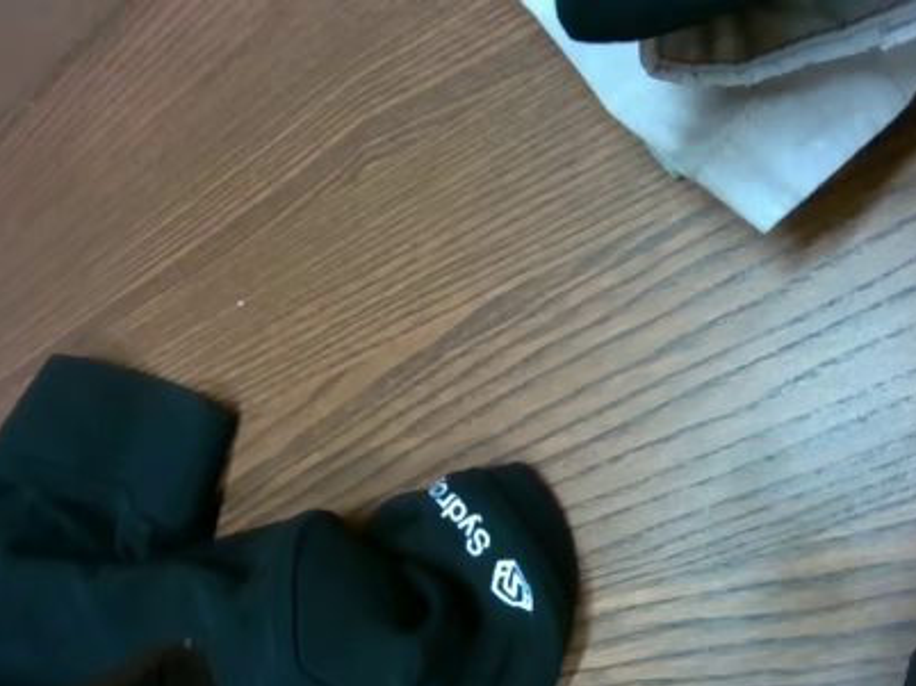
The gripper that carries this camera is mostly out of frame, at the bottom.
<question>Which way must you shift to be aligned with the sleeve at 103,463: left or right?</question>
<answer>left</answer>
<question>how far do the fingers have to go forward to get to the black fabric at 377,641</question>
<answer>12.7 cm</answer>
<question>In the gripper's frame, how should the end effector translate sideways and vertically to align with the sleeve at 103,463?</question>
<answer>22.0 cm left; 10.1 cm down</answer>
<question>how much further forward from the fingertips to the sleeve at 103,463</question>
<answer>23.8 cm</answer>
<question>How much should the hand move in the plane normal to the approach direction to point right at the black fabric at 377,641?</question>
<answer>6.3 cm left; 10.9 cm down</answer>
